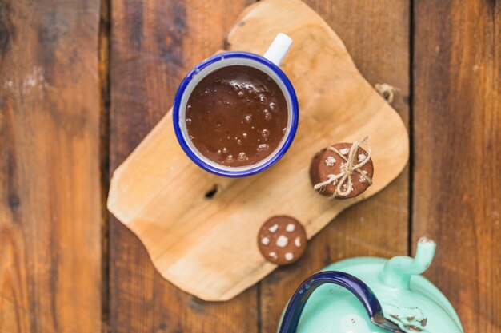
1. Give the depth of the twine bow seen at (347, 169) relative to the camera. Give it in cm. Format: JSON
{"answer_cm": 51.0}
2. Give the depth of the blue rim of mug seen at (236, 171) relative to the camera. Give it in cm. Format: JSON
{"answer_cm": 51.5}
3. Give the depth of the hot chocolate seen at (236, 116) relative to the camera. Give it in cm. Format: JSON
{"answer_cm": 51.3}
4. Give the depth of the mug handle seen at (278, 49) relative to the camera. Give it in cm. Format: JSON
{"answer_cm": 49.9}
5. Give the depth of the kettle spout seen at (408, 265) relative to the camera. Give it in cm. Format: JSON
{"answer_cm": 46.5}
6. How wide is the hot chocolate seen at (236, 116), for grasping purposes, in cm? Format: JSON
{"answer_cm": 6.8}
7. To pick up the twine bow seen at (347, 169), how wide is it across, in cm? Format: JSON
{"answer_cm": 3.8}
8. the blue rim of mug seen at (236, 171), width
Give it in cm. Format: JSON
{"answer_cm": 8.3}
